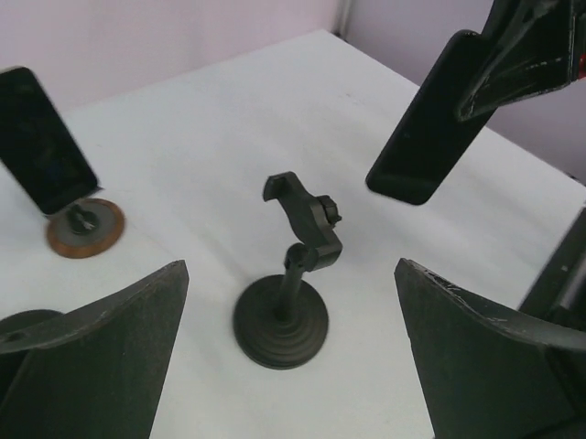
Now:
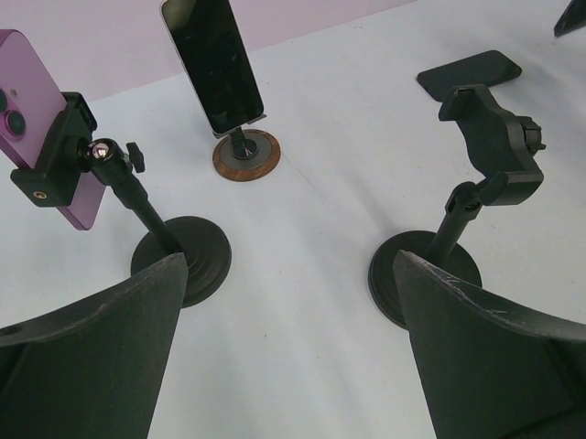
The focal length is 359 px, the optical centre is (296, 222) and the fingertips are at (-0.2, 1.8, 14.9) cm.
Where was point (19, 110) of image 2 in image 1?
out of view
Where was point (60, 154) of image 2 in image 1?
out of view
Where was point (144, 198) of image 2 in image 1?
out of view
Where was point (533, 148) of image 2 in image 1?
[333, 221]
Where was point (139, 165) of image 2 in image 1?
out of view
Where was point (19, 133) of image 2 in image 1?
out of view
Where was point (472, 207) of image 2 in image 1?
[303, 264]
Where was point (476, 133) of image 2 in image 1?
[293, 211]
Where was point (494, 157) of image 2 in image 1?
[308, 232]
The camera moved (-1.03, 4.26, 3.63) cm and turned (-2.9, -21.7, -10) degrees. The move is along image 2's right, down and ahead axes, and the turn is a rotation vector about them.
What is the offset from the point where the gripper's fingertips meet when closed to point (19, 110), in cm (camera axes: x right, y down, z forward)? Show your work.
Same point in image 1: out of view, so can't triangulate
Depth by eye ≈ 22.3 cm
Right of the camera ≈ -17.4 cm
Down from the camera ≈ -7.1 cm
From the fingertips = (right, down, depth) - fingertips = (-17.4, -7.1, 22.3) - (-0.2, 1.8, 14.9) = (-17.2, -8.9, 7.4) cm
Between the fingers? no
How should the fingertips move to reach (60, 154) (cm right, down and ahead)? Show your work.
Same point in image 1: out of view, so can't triangulate
Depth by eye ≈ 24.6 cm
Right of the camera = (x - centre x) · depth / focal length = (60 - 296) · 24.6 / 359 = -16.2 cm
Down from the camera = (y - centre y) · depth / focal length = (154 - 222) · 24.6 / 359 = -4.7 cm
From the fingertips = (right, down, depth) - fingertips = (-16.2, -4.7, 24.6) - (-0.2, 1.8, 14.9) = (-16.0, -6.5, 9.7) cm
Between the fingers? no
